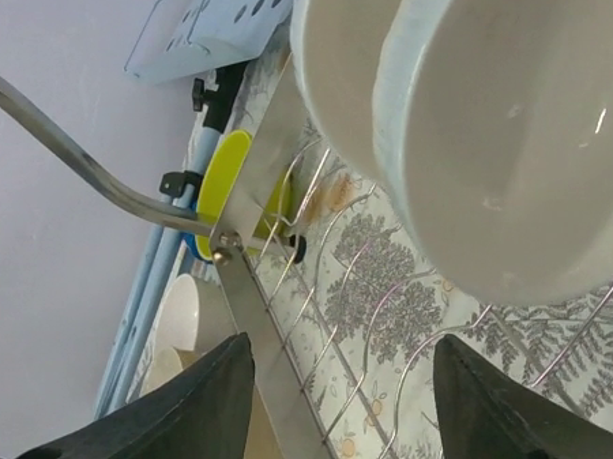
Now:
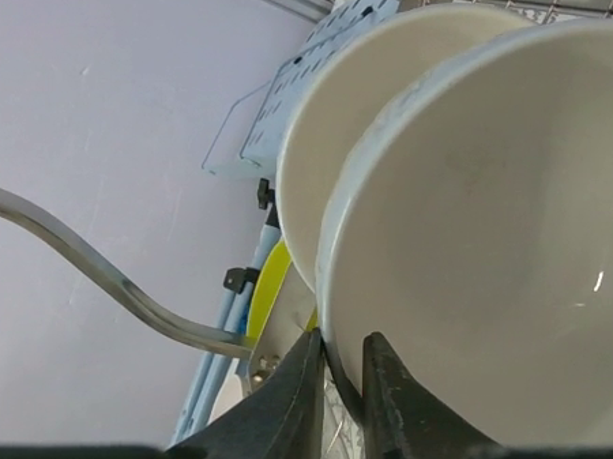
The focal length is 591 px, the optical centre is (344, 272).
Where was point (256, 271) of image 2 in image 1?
[197, 171]
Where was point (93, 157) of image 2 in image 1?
out of view
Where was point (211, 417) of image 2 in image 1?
[156, 323]
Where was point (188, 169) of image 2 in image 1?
[106, 73]
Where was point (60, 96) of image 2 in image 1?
out of view
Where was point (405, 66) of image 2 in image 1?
out of view
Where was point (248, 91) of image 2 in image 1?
out of view
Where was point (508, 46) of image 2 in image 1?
out of view
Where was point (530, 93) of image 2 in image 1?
out of view
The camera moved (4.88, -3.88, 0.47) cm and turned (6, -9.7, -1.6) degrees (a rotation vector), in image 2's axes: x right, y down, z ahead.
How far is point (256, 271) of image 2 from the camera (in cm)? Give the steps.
Same point in image 1: (197, 171)
Lens distortion: small
Without the rotation = (197, 171) rotated by (-6, 9.7, 1.6) degrees = (303, 233)
Shift in x = 303 − 256 = 47 px
Pixels from centre = 303 − 344 = -41 px
Depth = (focal length × move right − pixels from centre × move ahead) ÷ shift = (591 × 4.88 − (-41) × 0.47) ÷ 47 = (2884.08 − (-19.27)) ÷ 47 = 2903.35 ÷ 47 = 61.8 cm
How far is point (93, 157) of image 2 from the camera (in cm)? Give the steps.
Same point in image 1: out of view, so can't triangulate
Estimated depth ≈ 77.9 cm
